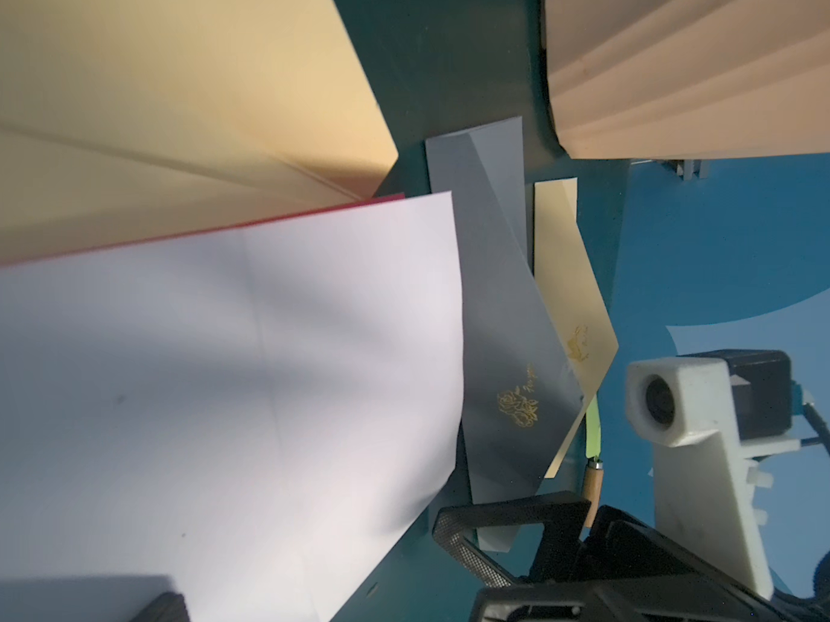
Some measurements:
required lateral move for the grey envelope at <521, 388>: right
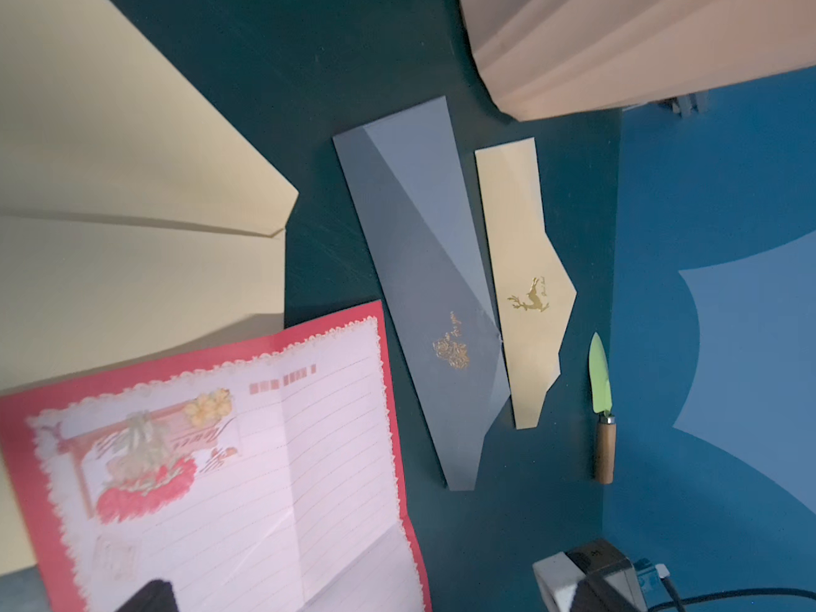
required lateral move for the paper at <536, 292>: right
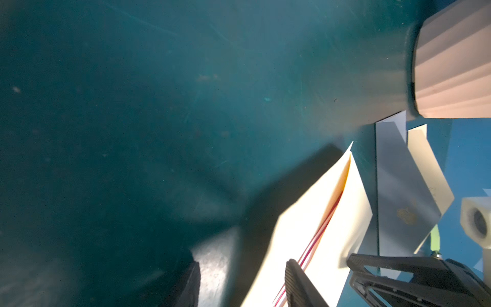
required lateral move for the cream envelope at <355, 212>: right
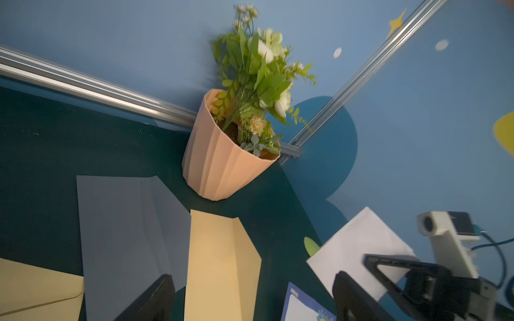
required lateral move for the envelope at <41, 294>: left
